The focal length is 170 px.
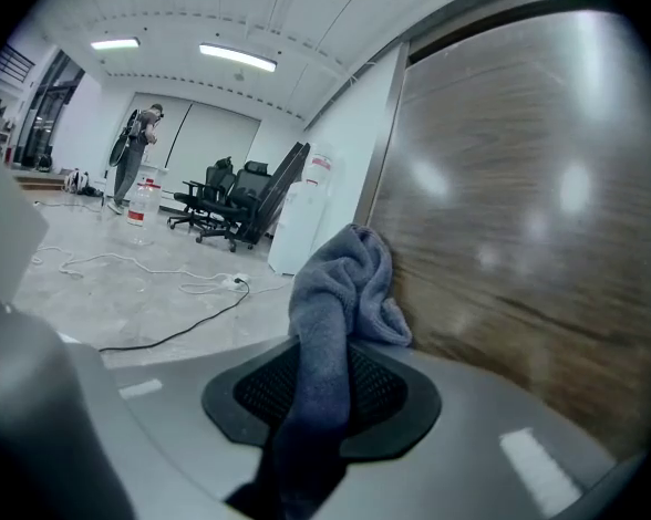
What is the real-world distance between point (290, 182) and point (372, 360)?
2443mm

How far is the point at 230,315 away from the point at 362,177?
1140 millimetres

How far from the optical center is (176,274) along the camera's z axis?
75.8cm

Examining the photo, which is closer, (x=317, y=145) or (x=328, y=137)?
(x=317, y=145)

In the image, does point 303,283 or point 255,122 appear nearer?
point 303,283

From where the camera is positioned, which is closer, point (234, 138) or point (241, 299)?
point (241, 299)

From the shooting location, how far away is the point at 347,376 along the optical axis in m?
0.080

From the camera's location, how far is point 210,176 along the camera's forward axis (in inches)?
77.46

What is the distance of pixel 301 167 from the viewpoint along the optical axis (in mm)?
2160

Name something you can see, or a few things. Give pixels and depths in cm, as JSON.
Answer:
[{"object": "blue cloth", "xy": [343, 282], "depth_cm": 10.0}]

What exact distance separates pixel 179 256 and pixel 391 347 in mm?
1444

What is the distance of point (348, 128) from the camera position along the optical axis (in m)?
1.406

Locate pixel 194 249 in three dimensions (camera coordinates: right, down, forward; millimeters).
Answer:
(-1155, -88, 1236)

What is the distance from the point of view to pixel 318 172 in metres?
1.320

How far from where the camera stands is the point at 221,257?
1.311 metres

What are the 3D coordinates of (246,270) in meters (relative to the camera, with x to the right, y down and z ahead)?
(-0.623, 0.084, 1.231)

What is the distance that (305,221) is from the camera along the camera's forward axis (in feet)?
4.458

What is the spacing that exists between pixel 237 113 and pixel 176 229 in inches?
108.64
